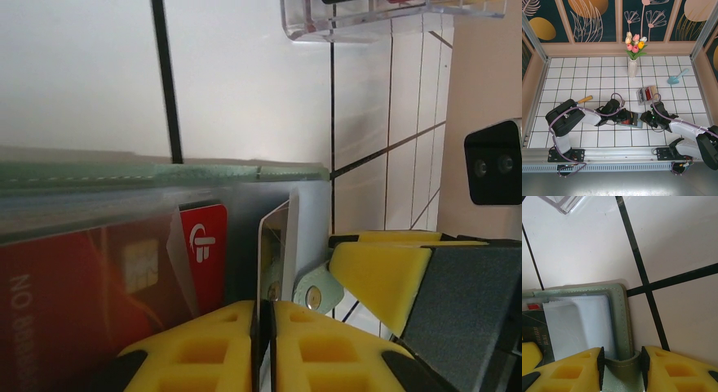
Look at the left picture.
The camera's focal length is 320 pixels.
Input: Estimate the distance from the camera to the thin pale card near x=275, y=245.
Output: 107mm
Input: How far from the camera would you say the spot at pixel x=86, y=169 is?
Output: 67mm
Input: Could you estimate how far the spot at pixel x=71, y=201 is from the camera?
Output: 62mm
Input: depth of the spot at pixel x=130, y=228
Output: 71mm
Input: Give me the range from the camera to the spot at pixel x=331, y=334.
Output: 71mm
